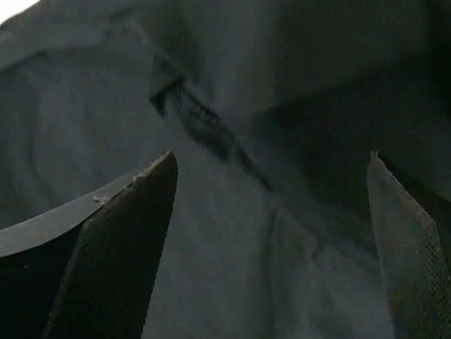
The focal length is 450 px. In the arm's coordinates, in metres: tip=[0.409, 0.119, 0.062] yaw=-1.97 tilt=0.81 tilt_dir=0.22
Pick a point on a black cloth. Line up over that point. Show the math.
Black cloth: at (390, 5)
Where the gripper would land: (317, 137)
Gap right in the image ≈ 0.025 m
Gap up in the image ≈ 0.051 m
Image right, in the arm's axes = (cos(yaw), sin(yaw)) = (cos(-1.97), sin(-1.97)) = (-0.389, -0.921)
Image up, in the arm's axes = (-sin(yaw), cos(yaw)) = (0.921, -0.389)
Move = gap right × image right + gap up × image up = 0.025 × (-0.389, -0.921) + 0.051 × (0.921, -0.389) = (0.037, -0.043) m
New position = tip + move = (0.409, 0.119) + (0.037, -0.043) = (0.446, 0.076) m
Length of the move = √(0.037² + (-0.043)²) = 0.057 m
Lined up before moving (within 0.02 m)? 0.057 ≥ 0.02, so no
